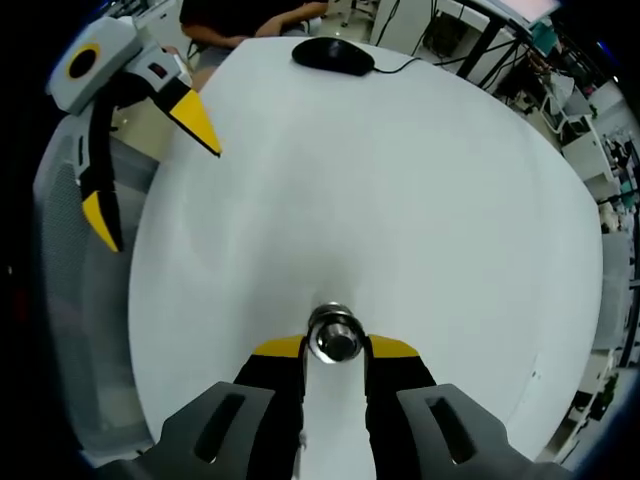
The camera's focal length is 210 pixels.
How far does the spot at pixel column 203, row 185 lie from the point of view of this shot? Use cm.
~18.2 cm
distance from camera to the spot at pixel column 449, row 179? Use cm.
~19.7 cm
In this picture, how far from the camera is the spot at pixel column 397, row 248? Use cm.
~18.4 cm
What's the distance to the spot at pixel column 395, row 293 from the camera position? Use cm.
~17.8 cm
